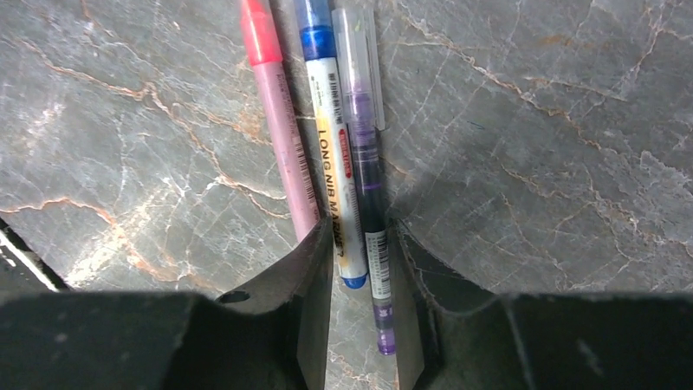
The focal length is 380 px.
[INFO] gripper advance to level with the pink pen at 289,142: 22 millimetres
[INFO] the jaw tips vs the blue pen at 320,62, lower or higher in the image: lower
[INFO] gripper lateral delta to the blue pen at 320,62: left: 15 millimetres
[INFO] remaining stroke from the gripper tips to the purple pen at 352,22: 44 millimetres
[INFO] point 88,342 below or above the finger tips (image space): below
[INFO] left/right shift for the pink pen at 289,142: left: 28 millimetres
